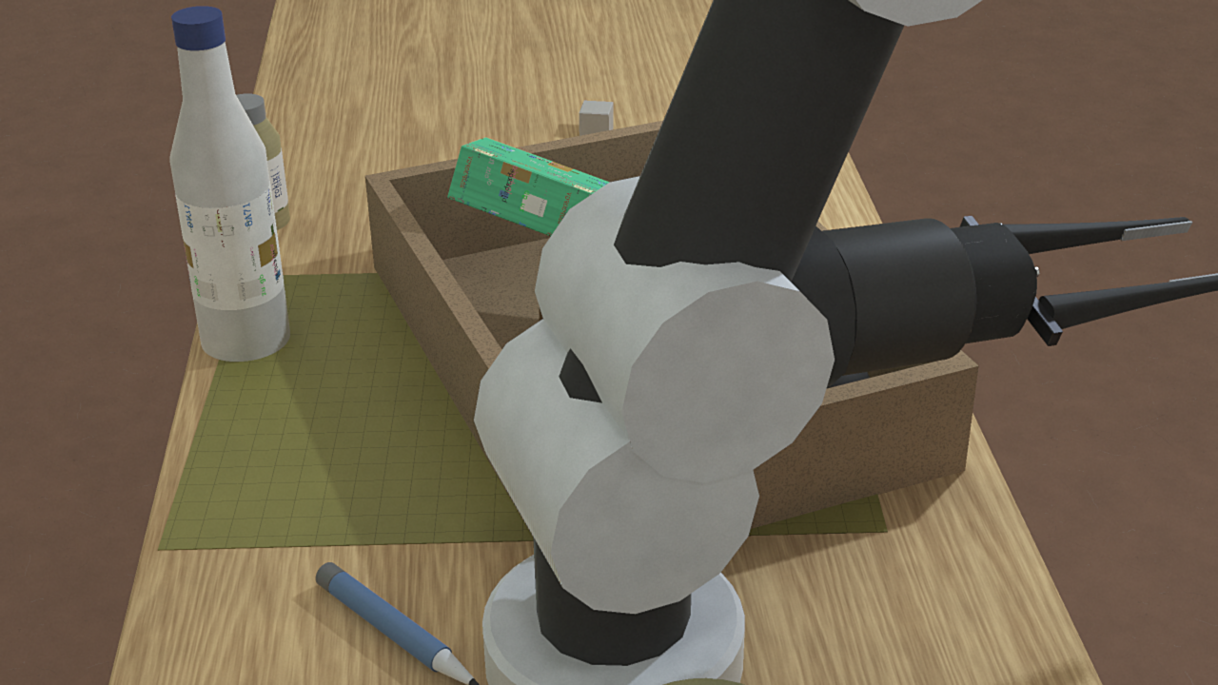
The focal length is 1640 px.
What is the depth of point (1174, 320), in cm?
249.1
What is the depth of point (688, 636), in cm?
81.4
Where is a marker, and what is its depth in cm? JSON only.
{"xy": [391, 622], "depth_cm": 85.7}
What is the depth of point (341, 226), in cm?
125.4
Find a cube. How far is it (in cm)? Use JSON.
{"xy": [596, 117], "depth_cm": 136.7}
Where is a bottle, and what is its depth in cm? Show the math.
Pixel: (225, 202)
Edge pixels: (175, 191), (268, 175)
Apparent size = √((268 − 175)² + (191 − 175)²) = 94 px
Real size ≈ 5.8 cm
Depth = focal length × real size ÷ apparent size = 1640 × 5.8 ÷ 94 = 101.2 cm
